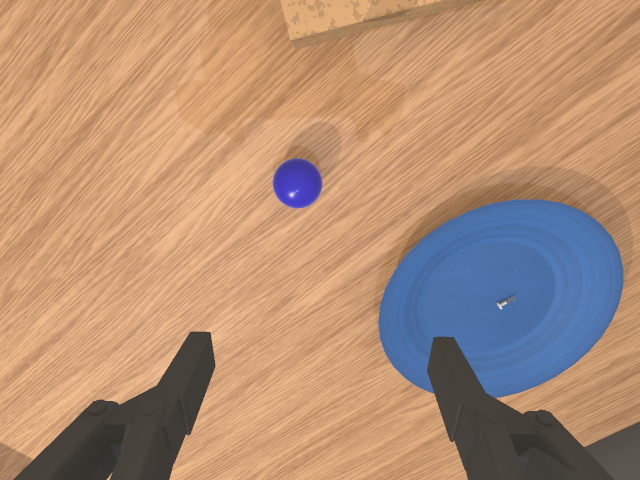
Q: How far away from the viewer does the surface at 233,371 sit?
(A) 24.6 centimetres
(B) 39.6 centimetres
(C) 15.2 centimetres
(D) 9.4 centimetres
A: (B)
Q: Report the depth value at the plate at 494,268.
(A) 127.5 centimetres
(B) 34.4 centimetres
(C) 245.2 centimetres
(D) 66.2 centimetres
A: (B)
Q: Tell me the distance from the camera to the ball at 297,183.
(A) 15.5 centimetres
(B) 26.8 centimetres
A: (B)
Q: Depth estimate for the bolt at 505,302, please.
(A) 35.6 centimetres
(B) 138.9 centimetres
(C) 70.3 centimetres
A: (A)
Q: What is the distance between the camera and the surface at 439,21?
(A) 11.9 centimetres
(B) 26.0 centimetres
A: (B)
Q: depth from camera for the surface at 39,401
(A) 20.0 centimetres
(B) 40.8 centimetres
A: (B)
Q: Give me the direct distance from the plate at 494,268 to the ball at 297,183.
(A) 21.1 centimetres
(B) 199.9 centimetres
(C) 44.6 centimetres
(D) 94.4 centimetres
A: (A)
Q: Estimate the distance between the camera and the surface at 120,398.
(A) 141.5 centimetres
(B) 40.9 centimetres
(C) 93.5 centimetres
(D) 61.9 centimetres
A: (B)
